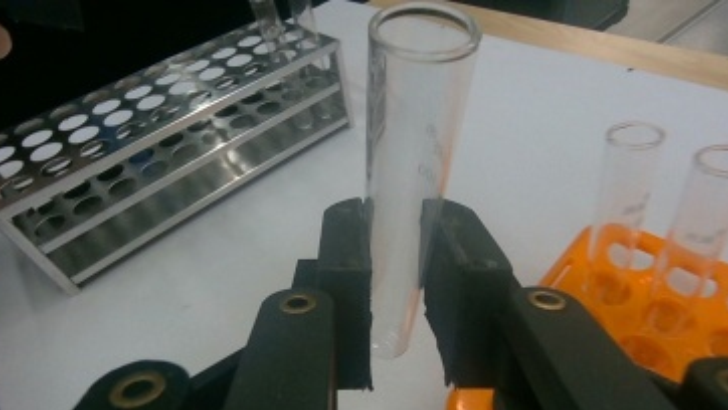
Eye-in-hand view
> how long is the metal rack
24.2 cm
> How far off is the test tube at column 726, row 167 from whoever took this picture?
12.0 cm
